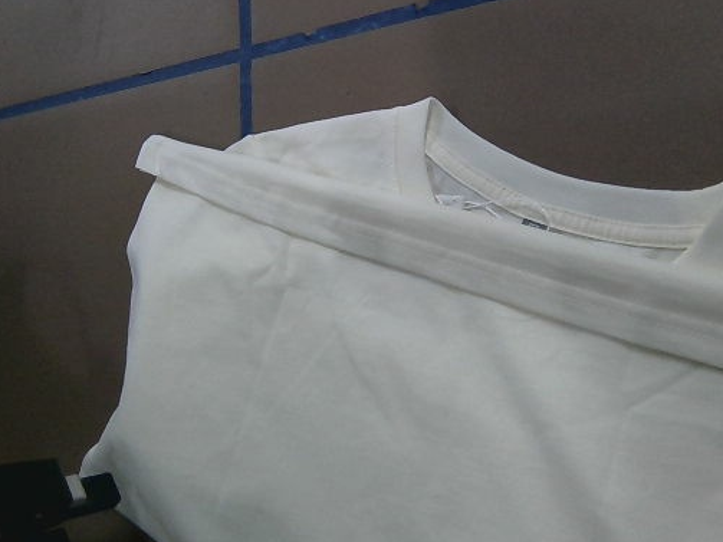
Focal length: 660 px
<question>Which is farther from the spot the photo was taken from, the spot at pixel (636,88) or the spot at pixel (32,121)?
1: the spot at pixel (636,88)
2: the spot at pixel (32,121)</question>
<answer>2: the spot at pixel (32,121)</answer>
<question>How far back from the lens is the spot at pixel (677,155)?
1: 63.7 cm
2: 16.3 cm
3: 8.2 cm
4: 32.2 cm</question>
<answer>4: 32.2 cm</answer>
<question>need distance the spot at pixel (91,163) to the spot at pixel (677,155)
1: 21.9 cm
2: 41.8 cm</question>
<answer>2: 41.8 cm</answer>
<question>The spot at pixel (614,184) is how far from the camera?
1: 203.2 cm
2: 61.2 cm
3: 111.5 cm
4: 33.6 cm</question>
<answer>4: 33.6 cm</answer>
